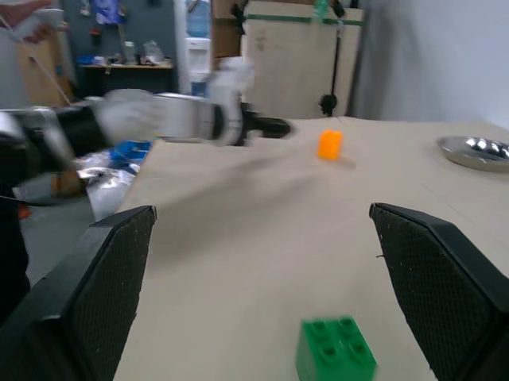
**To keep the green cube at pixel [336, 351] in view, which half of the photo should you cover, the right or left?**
left

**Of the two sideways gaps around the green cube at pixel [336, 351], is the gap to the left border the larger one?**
yes

